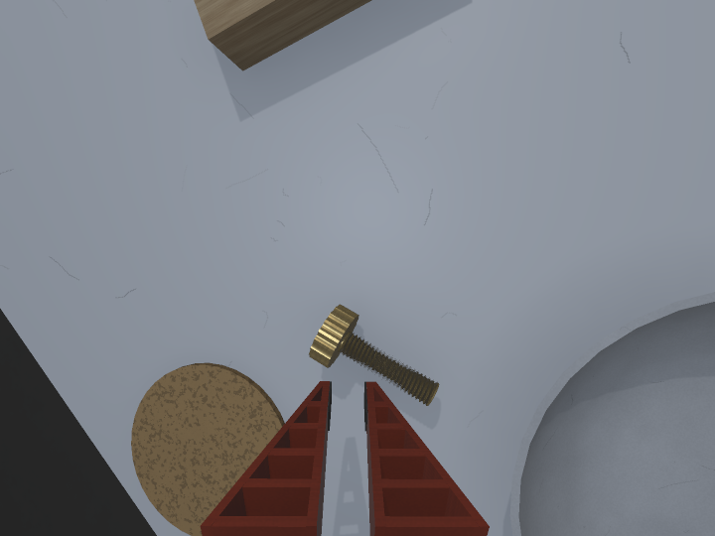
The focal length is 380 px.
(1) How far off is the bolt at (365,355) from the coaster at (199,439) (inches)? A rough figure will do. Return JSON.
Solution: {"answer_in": 4}
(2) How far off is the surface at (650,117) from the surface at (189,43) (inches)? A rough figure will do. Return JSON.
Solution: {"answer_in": 9}
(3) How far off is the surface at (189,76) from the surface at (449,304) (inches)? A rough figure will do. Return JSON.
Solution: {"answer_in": 7}
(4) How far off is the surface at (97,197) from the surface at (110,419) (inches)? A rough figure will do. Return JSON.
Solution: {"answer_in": 5}
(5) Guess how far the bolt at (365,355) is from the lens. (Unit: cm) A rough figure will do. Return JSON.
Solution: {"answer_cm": 17}
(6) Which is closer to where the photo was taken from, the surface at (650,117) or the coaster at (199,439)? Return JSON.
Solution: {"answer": "surface at (650,117)"}
